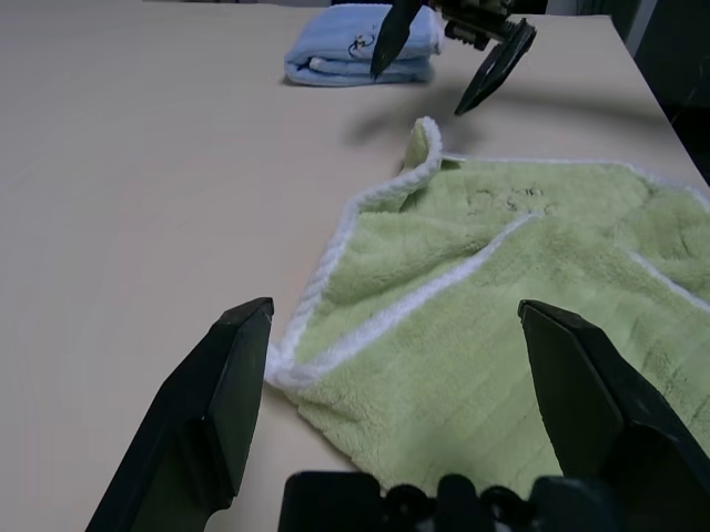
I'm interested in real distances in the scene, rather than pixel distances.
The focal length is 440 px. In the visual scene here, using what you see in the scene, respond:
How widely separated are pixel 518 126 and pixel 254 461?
14.60 inches

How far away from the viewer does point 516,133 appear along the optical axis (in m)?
0.400

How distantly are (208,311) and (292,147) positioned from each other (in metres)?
0.197

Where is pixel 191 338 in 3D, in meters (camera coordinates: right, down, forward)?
(-0.086, 0.036, 0.230)

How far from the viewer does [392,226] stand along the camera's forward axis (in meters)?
0.276

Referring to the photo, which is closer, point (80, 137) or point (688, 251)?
point (688, 251)

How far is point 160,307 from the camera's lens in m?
0.249

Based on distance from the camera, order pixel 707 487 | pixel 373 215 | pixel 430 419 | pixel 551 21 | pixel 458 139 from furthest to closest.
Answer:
pixel 551 21 > pixel 458 139 > pixel 373 215 > pixel 430 419 > pixel 707 487

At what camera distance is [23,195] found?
0.341 m

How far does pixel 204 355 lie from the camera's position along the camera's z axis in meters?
0.088

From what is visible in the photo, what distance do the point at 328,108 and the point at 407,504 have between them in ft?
1.448

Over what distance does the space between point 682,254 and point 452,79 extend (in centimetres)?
32.8

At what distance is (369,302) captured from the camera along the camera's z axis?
0.245 meters

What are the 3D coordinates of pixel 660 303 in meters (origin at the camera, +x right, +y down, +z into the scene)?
(0.174, 0.019, 0.245)

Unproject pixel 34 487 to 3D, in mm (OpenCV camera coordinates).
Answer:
(-132, 90, 179)

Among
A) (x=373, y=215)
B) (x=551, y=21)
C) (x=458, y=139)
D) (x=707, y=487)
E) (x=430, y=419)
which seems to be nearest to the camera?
(x=707, y=487)

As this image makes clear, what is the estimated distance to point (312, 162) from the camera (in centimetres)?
36.8

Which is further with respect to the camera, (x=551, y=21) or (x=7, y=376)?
(x=551, y=21)

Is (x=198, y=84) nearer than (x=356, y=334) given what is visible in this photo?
No

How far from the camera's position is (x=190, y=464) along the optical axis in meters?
0.074

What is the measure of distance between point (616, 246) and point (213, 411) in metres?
0.268

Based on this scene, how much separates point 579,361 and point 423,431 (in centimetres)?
11.8

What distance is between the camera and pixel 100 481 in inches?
6.98
